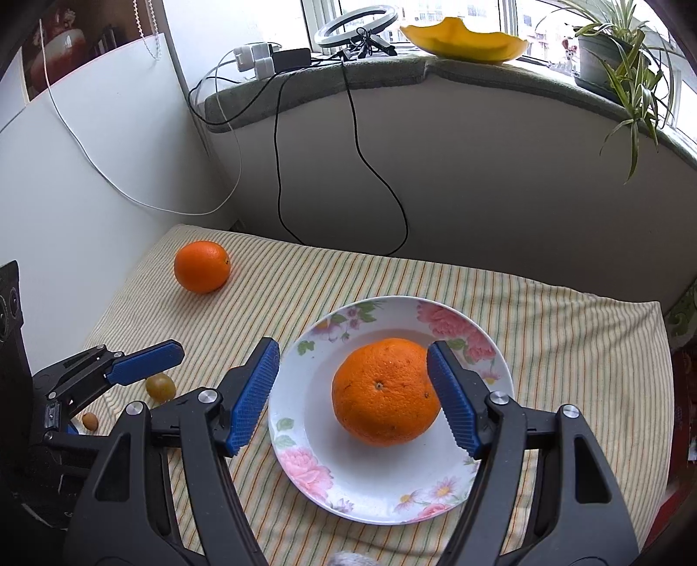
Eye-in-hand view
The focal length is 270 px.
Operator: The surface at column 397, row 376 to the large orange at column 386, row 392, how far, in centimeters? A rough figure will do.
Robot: Roughly 1 cm
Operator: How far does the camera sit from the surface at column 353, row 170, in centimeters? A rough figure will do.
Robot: Roughly 42 cm
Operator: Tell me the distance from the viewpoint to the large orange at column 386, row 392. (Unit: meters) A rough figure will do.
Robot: Roughly 0.14 m
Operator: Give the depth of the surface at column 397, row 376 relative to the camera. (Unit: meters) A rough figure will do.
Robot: Roughly 0.15 m
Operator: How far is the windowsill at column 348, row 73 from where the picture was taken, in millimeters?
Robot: Roughly 293 mm
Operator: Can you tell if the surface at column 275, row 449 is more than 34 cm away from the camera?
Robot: No
